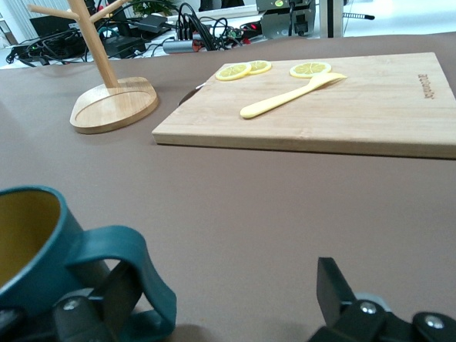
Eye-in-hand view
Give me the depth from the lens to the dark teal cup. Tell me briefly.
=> The camera is 115 mm from the dark teal cup.
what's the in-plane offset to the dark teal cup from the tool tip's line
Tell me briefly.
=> The move is 66 mm left and 28 mm up.
